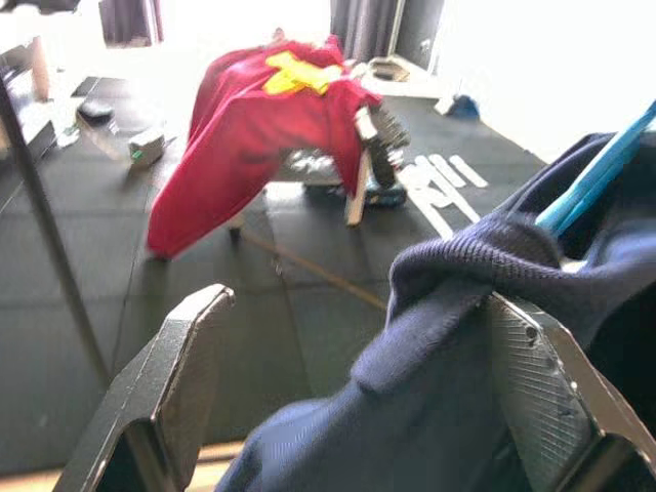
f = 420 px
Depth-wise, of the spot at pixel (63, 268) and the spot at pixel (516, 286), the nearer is the spot at pixel (516, 286).
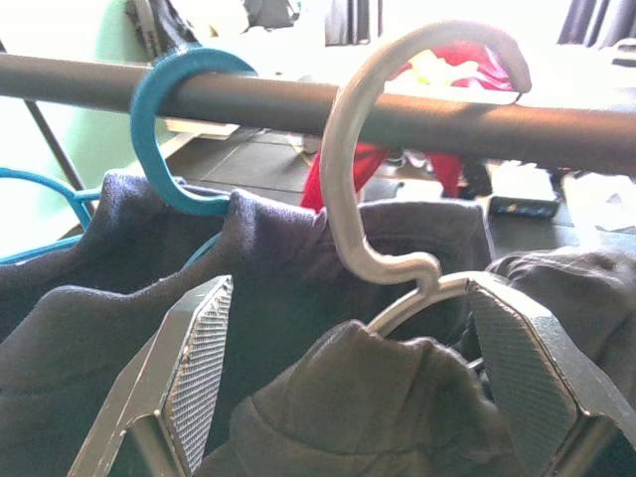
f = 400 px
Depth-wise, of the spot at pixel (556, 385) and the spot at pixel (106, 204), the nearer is the spot at pixel (556, 385).
